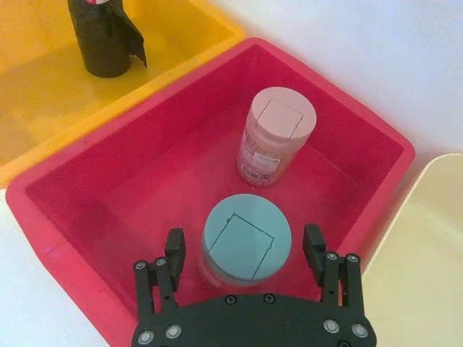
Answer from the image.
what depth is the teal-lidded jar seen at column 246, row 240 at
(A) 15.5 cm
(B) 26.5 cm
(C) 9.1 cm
(A) 15.5 cm
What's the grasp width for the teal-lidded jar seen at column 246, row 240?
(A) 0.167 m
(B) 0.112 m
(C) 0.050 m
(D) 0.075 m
(C) 0.050 m
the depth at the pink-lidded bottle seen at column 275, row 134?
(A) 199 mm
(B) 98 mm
(A) 199 mm
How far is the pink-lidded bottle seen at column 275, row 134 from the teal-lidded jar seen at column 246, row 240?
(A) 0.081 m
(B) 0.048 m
(A) 0.081 m
